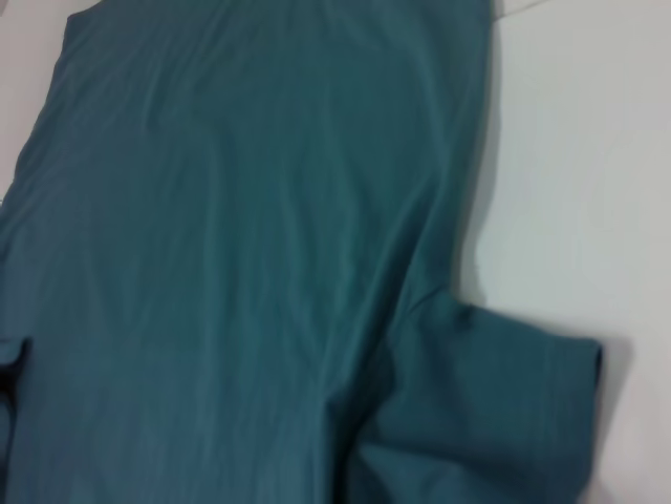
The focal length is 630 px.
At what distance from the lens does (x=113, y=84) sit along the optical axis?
621 millimetres

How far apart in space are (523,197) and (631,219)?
0.050 metres

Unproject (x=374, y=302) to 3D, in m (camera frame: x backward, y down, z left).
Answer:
(-0.305, 0.023, -0.016)

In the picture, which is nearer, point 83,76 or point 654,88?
point 654,88

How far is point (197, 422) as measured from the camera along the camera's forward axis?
36.0cm

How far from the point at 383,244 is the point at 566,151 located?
98mm

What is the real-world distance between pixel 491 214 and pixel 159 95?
362 millimetres

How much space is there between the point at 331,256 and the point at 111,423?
18.4 centimetres

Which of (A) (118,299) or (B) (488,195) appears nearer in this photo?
(B) (488,195)

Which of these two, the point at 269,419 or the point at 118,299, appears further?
the point at 118,299

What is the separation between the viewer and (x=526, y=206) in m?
0.294

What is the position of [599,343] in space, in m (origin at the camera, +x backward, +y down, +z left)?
(-0.244, 0.034, -0.098)

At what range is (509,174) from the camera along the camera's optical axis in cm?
30.7

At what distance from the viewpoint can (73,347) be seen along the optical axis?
1.534 ft

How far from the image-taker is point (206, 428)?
0.353 m

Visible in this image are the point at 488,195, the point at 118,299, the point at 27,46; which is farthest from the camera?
the point at 27,46

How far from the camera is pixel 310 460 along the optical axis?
0.279 metres

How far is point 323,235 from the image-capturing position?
0.361 m

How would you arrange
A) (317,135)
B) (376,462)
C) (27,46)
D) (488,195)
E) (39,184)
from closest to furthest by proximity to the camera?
(376,462) → (488,195) → (317,135) → (39,184) → (27,46)

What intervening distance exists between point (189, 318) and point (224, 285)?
0.109ft

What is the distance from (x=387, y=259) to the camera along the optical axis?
31.3 centimetres

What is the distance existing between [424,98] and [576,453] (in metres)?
0.209

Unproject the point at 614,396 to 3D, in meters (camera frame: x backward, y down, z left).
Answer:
(-0.238, 0.053, -0.101)
